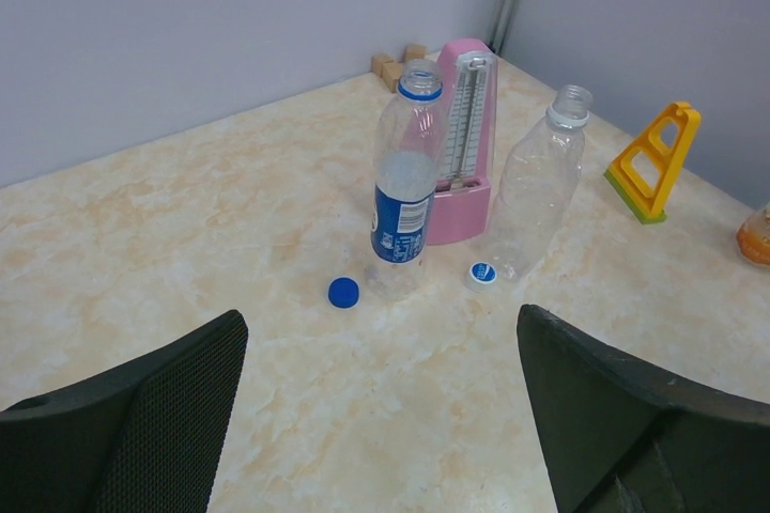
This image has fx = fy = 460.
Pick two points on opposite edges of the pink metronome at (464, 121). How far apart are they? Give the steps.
Actual size: about 20.7 cm
Endpoints: (457, 240), (469, 38)
Size in the image = sqrt((469 - 457)^2 + (240 - 38)^2) = 202 px
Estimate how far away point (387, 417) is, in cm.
38.9
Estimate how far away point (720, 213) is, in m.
0.600
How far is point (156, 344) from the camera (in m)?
0.413
